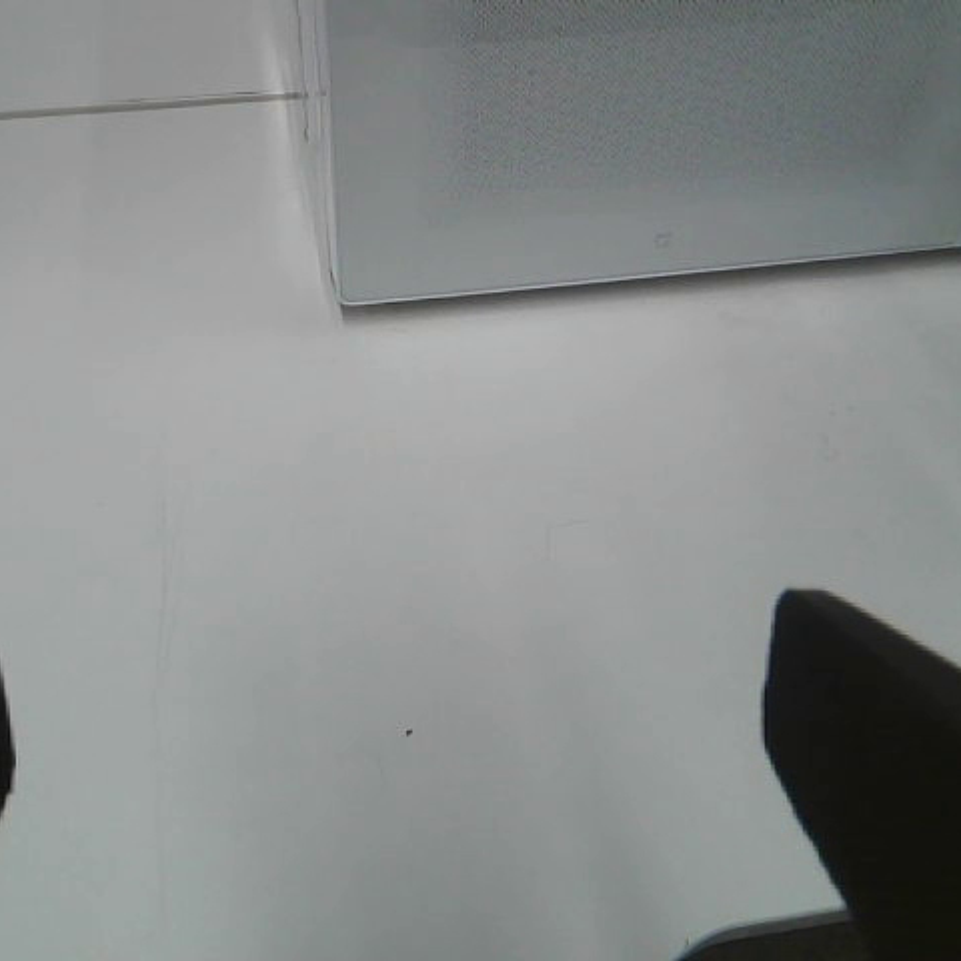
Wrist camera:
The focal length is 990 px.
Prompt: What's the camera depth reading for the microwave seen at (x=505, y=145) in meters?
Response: Around 0.466m

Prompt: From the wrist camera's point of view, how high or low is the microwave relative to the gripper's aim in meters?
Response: Up by 0.035m

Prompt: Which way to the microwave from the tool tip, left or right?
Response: Right

